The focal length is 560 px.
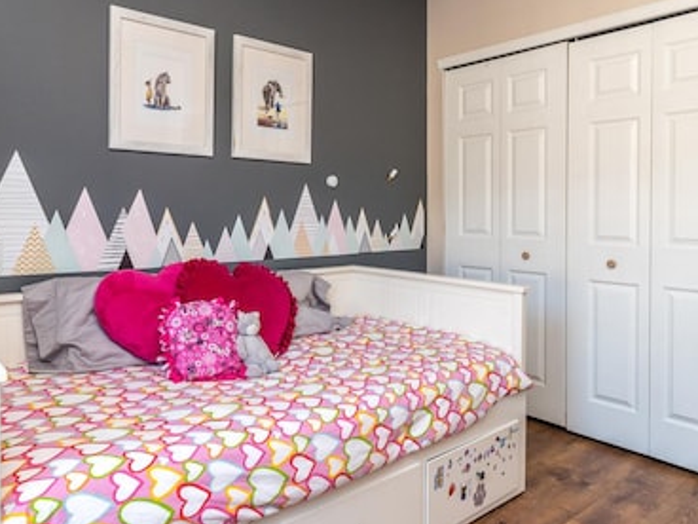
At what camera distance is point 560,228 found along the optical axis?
2887 millimetres

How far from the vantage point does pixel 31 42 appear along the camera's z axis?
182 cm

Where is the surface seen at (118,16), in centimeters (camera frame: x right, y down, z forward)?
(-90, -95, 202)

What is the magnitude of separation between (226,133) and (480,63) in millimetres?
1551

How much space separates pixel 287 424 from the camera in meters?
1.44

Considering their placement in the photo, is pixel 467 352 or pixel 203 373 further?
pixel 467 352

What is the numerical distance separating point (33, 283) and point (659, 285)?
8.33ft

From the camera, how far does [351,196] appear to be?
304 cm

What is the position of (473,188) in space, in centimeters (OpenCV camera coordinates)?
(69, -42, 324)

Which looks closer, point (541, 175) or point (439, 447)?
point (439, 447)

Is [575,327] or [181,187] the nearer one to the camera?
[181,187]

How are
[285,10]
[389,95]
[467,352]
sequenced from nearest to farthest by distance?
[467,352]
[285,10]
[389,95]

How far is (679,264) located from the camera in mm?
2510

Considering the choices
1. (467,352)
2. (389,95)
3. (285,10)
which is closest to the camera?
(467,352)

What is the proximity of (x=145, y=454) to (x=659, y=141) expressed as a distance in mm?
2394

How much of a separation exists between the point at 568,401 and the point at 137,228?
7.27ft

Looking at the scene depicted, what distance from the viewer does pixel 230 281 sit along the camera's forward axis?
2.04m

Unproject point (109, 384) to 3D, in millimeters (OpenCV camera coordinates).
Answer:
(-732, 367, 1666)

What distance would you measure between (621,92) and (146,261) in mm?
2221

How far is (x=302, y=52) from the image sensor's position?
2.71 m

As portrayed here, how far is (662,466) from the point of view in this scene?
261 cm

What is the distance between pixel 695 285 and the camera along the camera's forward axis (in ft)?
8.11

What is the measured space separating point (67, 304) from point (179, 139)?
2.68ft
